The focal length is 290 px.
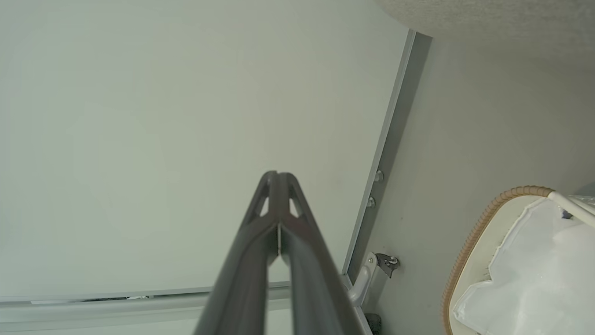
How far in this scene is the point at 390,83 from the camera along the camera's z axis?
2.344 feet

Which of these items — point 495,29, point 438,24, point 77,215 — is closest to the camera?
point 495,29

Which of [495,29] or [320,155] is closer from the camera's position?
[495,29]

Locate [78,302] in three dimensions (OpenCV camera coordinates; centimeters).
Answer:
(-67.6, 42.3, 81.1)

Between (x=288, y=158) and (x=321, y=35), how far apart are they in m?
0.313

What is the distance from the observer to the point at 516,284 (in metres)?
0.442

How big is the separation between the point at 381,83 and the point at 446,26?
452 millimetres

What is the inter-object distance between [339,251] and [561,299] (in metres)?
0.632

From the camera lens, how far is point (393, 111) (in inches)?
30.12

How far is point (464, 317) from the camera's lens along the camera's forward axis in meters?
0.461

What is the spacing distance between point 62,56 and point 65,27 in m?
0.060

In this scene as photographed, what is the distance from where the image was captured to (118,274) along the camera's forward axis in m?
0.839

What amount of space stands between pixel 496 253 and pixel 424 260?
341mm

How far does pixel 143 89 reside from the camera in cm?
59.4

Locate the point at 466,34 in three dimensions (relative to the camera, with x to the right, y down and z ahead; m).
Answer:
(0.153, -0.121, 0.263)

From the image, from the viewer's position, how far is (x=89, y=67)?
54.5 cm

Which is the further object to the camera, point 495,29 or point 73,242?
point 73,242

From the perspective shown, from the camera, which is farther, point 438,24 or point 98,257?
point 98,257

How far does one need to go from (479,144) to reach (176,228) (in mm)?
773

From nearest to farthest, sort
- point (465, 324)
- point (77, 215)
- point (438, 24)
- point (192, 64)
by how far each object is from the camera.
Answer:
1. point (438, 24)
2. point (465, 324)
3. point (192, 64)
4. point (77, 215)

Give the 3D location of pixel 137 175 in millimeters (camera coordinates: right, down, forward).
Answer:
(-411, 22, 691)

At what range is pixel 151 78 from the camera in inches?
23.11

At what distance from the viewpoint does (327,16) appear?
23.79 inches
